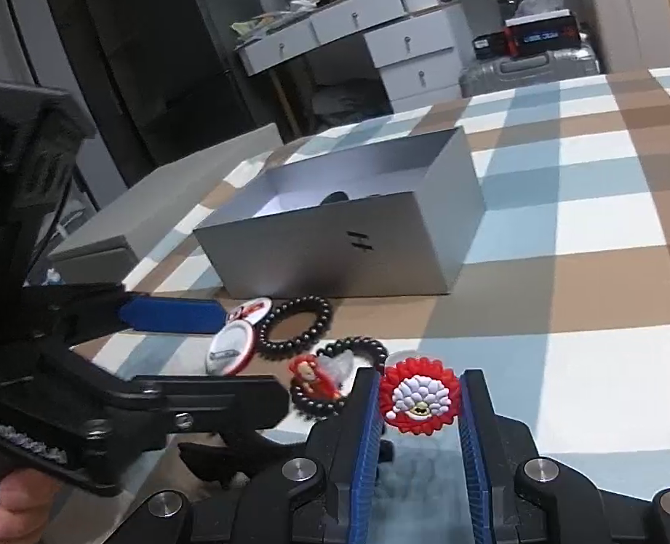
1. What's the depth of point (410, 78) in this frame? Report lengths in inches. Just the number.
64.7
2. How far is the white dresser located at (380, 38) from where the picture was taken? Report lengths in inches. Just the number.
62.3
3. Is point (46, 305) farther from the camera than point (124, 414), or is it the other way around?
point (46, 305)
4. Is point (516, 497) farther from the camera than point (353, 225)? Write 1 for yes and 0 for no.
0
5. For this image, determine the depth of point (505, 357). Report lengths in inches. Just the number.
7.2
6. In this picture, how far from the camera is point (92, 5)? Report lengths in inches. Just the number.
80.9
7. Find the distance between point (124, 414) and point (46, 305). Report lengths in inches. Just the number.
4.1
